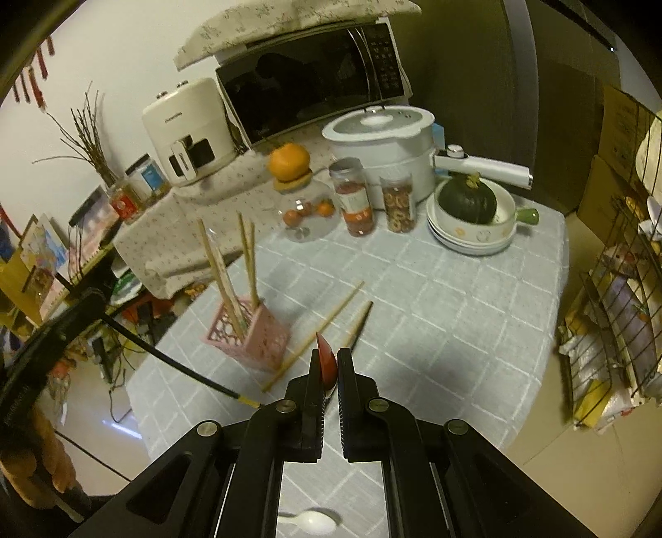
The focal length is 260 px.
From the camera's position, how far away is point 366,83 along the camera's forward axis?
0.481 meters

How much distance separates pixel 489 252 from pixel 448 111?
0.580 metres

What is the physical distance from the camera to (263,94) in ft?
1.466

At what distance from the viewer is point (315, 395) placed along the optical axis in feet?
0.270

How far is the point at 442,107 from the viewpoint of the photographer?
619 mm

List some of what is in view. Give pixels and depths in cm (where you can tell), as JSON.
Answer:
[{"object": "pink holder", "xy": [253, 337], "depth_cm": 29.6}, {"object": "table", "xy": [455, 298], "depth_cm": 34.9}, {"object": "light chopstick", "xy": [315, 335]}, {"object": "white pot", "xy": [381, 145], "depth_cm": 37.9}, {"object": "white spoon", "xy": [313, 522]}, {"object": "dark-tipped chopstick", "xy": [360, 325], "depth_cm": 36.9}]

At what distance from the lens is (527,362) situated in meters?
0.257

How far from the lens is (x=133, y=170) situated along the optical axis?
1.696 feet

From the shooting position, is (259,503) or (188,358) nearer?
(259,503)

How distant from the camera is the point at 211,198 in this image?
2.086ft

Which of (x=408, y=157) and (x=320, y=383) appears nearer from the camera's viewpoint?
(x=320, y=383)

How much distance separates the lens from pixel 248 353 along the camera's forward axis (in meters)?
0.292

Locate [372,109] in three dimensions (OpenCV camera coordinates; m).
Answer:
(0.078, -0.358, 0.407)

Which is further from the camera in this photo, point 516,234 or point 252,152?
point 252,152

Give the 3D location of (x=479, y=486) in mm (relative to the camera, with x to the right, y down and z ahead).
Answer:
(36, 48, 40)

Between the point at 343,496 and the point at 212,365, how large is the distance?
0.979ft

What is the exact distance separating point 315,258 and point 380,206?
171 mm

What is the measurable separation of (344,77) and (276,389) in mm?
680
